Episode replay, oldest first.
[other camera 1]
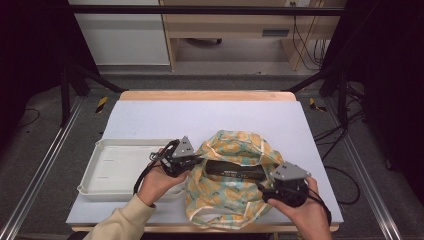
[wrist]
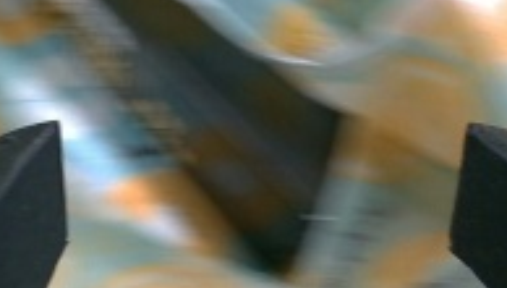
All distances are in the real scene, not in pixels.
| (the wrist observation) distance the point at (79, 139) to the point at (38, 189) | 12.2 cm |
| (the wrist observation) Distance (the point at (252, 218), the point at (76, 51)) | 9.5 cm |
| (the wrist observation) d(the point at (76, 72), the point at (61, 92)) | 1.1 cm |
